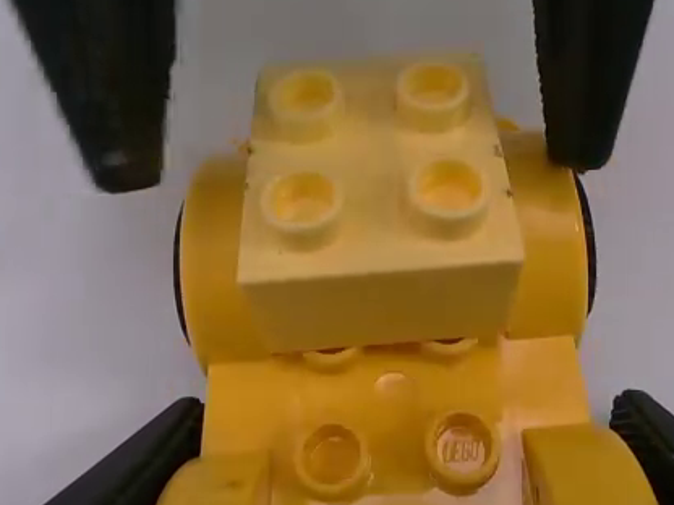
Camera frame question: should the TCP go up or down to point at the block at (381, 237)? up
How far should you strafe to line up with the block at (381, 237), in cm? 0.3 cm left
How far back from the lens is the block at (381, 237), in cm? 7.2 cm
